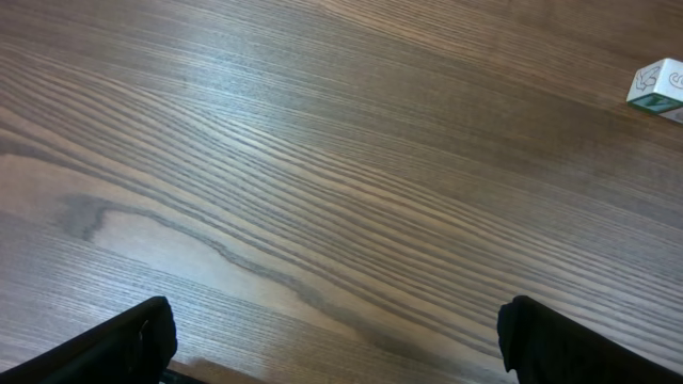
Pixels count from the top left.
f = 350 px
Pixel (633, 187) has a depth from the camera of 31 centimeters.
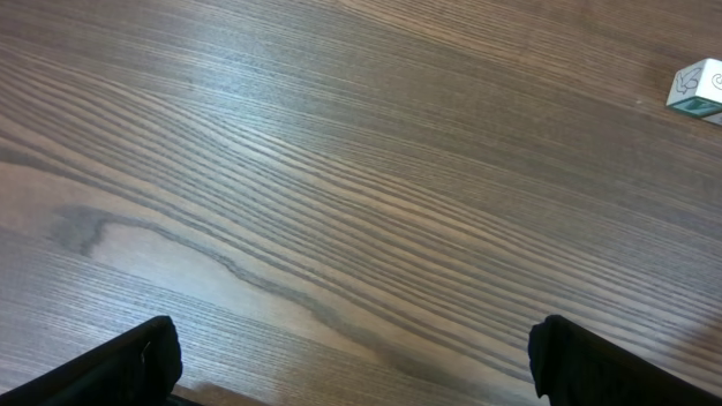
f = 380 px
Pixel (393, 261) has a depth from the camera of 31 centimeters.
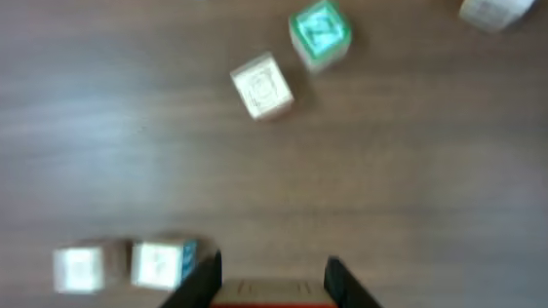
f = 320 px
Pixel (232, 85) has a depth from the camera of 24 centimeters.
